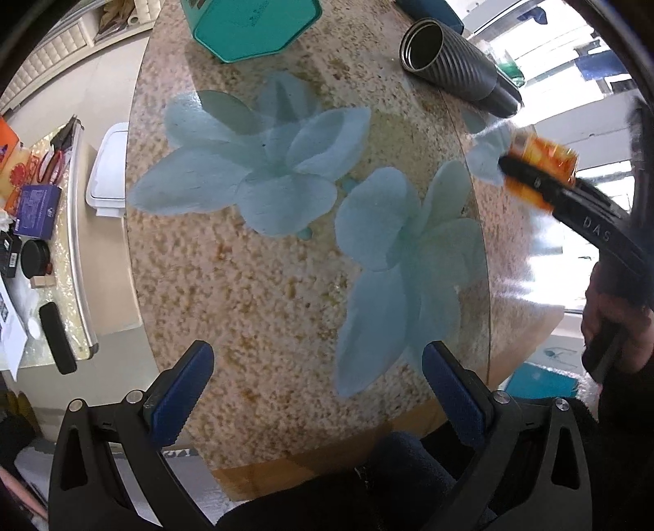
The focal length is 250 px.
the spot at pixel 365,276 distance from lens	0.203 metres.
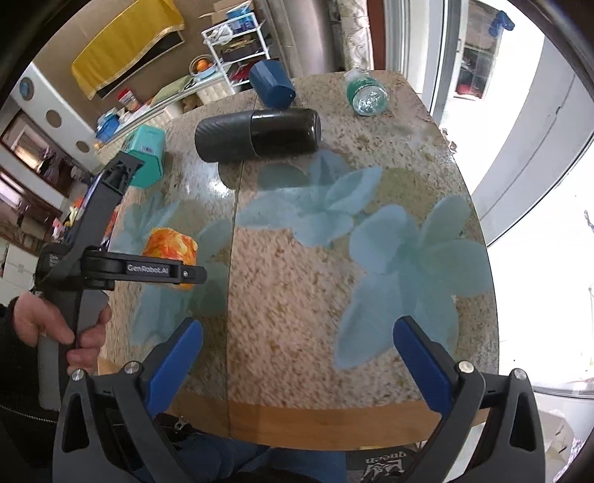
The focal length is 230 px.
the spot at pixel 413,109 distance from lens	0.273 metres.
